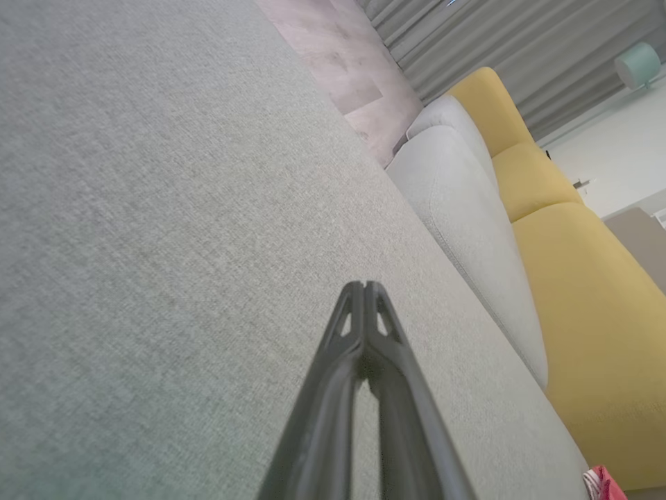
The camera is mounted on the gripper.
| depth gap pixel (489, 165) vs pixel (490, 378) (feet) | 5 |
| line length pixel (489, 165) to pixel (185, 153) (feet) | 7 |
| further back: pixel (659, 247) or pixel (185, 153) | pixel (659, 247) |
